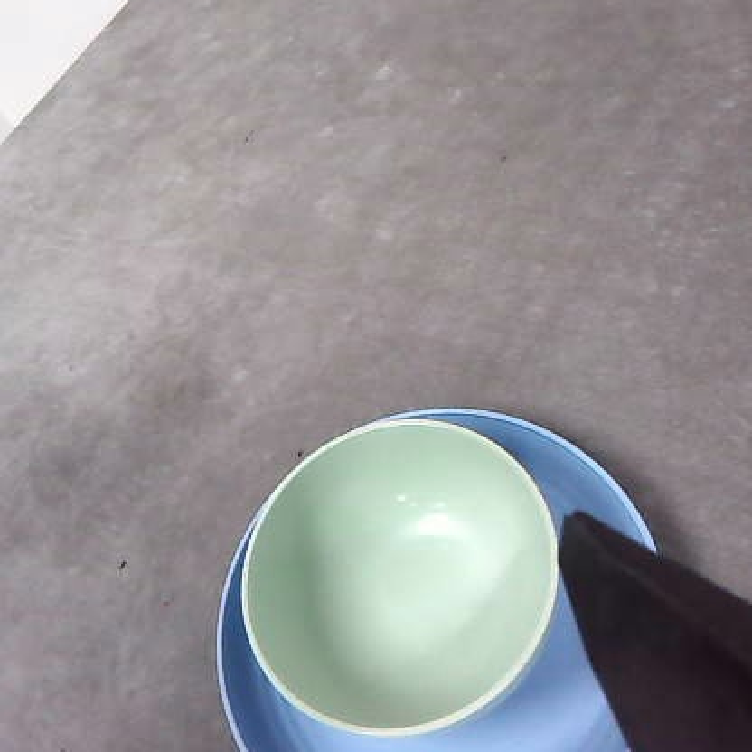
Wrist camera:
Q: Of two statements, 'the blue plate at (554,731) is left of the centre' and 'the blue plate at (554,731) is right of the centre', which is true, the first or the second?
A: the second
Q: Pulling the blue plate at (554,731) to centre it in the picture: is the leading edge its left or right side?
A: left
